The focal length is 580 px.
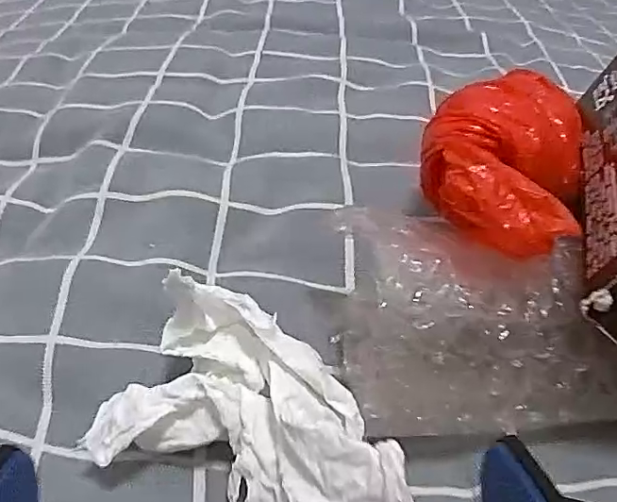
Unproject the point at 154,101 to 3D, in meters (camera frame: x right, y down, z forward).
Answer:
(-0.077, -0.077, 0.280)

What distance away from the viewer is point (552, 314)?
14.8 centimetres

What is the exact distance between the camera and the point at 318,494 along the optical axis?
118 mm

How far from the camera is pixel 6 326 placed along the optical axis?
0.576 ft

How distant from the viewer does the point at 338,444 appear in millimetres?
120

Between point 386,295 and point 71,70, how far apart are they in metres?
0.259

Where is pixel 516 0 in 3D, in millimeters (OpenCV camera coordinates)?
(195, -233, 480)

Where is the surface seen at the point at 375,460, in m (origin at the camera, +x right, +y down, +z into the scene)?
(0.015, 0.044, 0.117)

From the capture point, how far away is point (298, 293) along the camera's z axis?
19.7 cm

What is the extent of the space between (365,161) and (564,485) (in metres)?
0.158

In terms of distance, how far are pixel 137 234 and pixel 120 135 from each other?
0.071m

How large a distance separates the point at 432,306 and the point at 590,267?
47mm

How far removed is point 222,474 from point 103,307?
0.072m

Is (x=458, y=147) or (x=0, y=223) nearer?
(x=458, y=147)

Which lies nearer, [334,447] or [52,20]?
[334,447]

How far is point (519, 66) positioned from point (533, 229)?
0.863 feet

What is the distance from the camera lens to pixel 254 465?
0.126 metres

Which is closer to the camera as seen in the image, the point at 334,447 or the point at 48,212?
the point at 334,447

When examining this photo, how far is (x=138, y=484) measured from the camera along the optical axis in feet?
0.463

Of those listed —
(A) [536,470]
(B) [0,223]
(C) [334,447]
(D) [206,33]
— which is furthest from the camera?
(D) [206,33]

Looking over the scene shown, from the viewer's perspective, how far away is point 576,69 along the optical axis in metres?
0.365

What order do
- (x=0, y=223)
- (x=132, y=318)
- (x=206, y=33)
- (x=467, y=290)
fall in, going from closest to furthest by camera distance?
(x=467, y=290), (x=132, y=318), (x=0, y=223), (x=206, y=33)

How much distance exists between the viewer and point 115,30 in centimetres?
36.4
